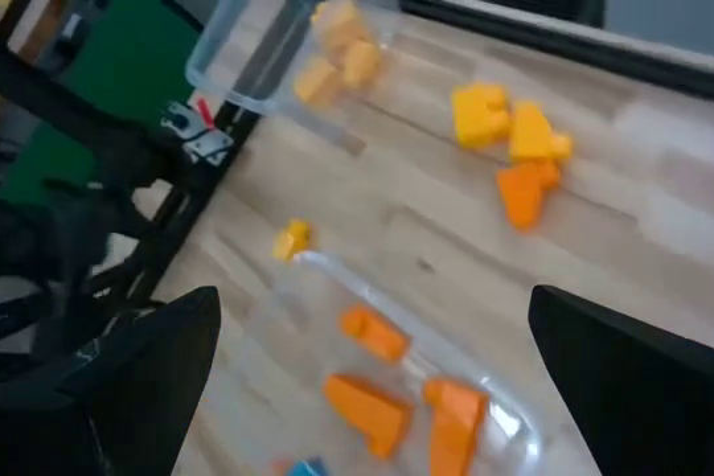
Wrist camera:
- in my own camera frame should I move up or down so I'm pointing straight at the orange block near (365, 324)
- Down in the wrist-cam view.
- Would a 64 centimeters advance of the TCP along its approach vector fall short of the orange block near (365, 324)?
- no
